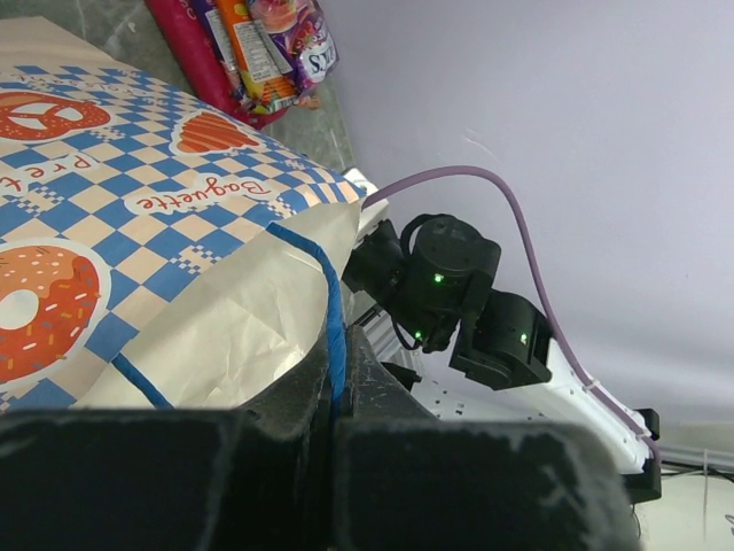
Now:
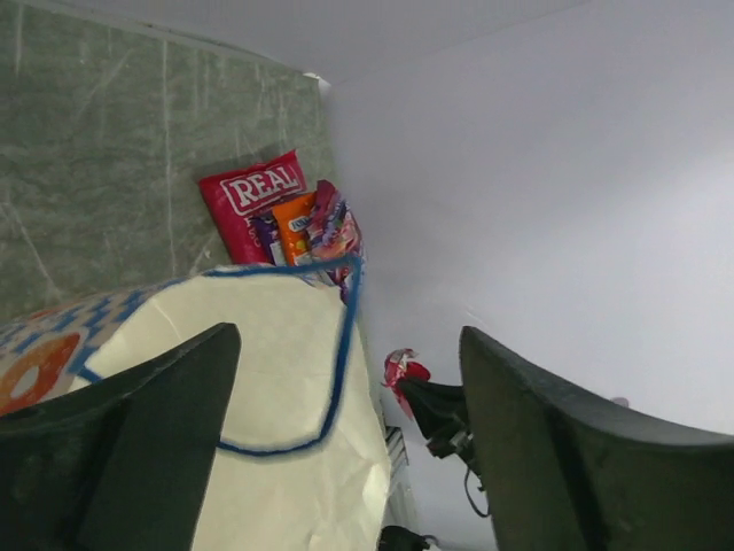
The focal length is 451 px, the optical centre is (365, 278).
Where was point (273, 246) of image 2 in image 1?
[209, 15]
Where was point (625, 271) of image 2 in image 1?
[656, 48]
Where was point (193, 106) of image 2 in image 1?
out of view
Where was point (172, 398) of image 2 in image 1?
on the gripper
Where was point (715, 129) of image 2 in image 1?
out of view
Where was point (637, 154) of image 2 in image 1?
out of view
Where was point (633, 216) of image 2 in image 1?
out of view
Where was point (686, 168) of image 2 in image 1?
out of view
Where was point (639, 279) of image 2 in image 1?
[673, 56]
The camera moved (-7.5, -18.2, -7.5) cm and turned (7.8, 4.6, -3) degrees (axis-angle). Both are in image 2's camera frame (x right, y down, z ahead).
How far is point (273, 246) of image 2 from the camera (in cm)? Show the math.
In image 1: (209, 15)
Lens distortion: small
Corrected for the turn = (209, 15) rotated by (-7.8, -4.6, 3) degrees = (192, 77)
Parallax in y = 77 - 246 = -169 px
Pixels from centre = 77 - 278 = -201 px
Depth = (focal length * move down - pixels from centre * move ahead) / parallax = (451 * (-18.2) - (-201) * (-7.5)) / (-169) = (-8208.2 - 1507.5) / (-169) = -9715.7 / (-169) = 57.5 cm
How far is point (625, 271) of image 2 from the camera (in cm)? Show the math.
In image 1: (656, 48)
Lens distortion: small
Corrected for the turn = (656, 48) rotated by (-7.8, -4.6, 3) degrees = (602, 142)
Parallax in y = 142 - 271 = -129 px
Pixels from centre = 142 - 278 = -136 px
Depth = (focal length * move down - pixels from centre * move ahead) / parallax = (451 * (-18.2) - (-136) * (-7.5)) / (-129) = (-8208.2 - 1020) / (-129) = -9228.2 / (-129) = 71.5 cm
